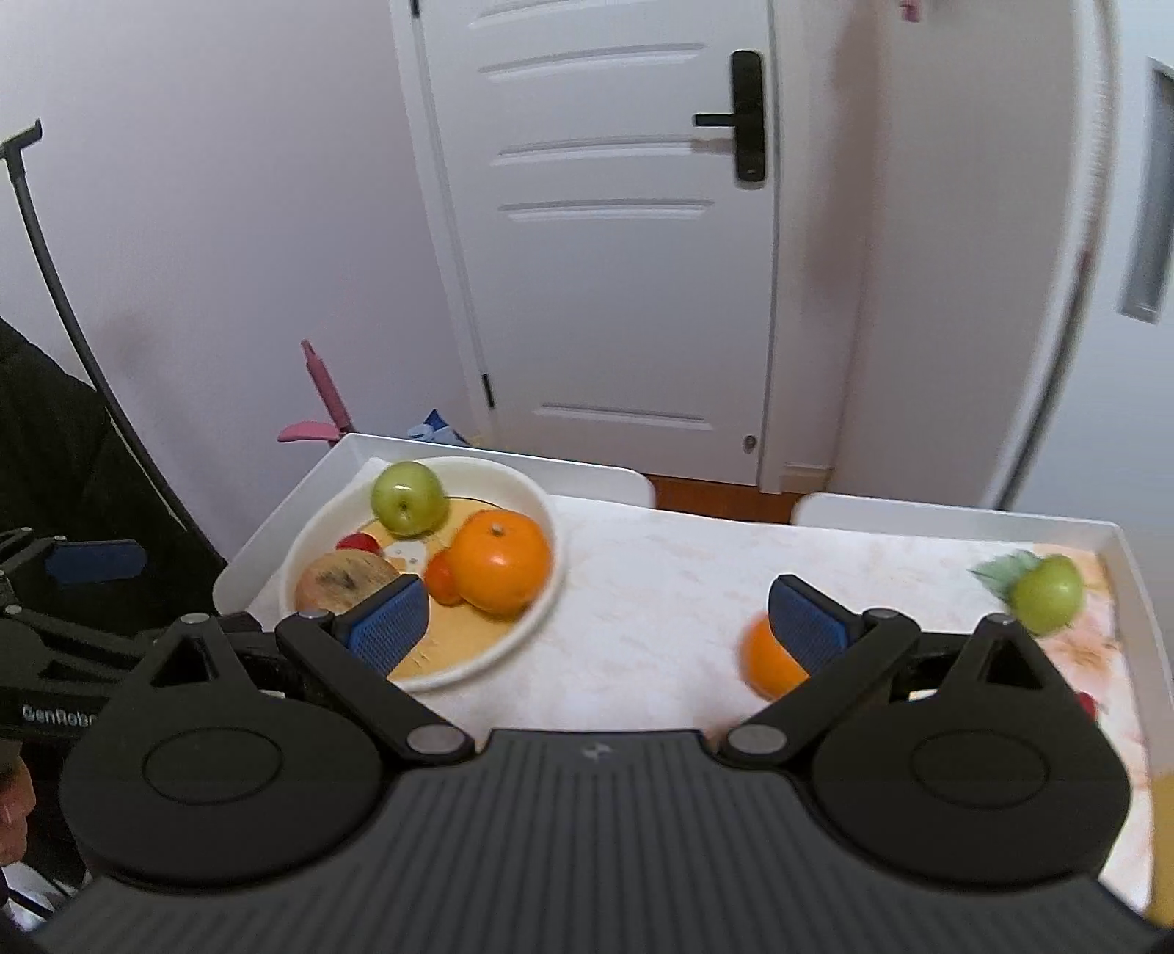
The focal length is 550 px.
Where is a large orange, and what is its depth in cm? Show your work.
Pixel: (500, 561)
Edge pixels: (474, 607), (524, 514)
Apparent span = √((524 − 474)² + (607 − 514)²) = 106 px
True span ≈ 6.0 cm
Distance = focal length × true span ÷ apparent span = 550 × 6.0 ÷ 106 = 31.1 cm
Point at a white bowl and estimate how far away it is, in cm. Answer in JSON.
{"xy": [544, 587], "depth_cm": 31.1}
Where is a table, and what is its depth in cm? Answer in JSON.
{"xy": [661, 587], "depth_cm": 34.3}
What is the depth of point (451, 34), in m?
0.91
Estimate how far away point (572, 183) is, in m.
1.09
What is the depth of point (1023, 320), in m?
0.32
